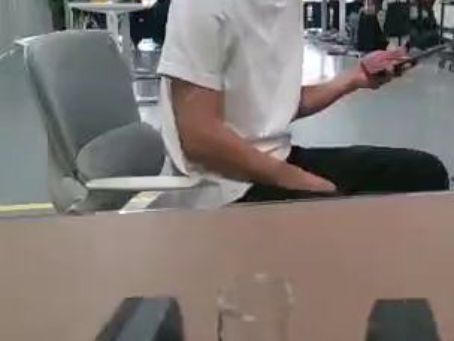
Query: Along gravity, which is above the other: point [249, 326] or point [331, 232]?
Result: point [249, 326]
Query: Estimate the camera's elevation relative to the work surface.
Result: 26 centimeters
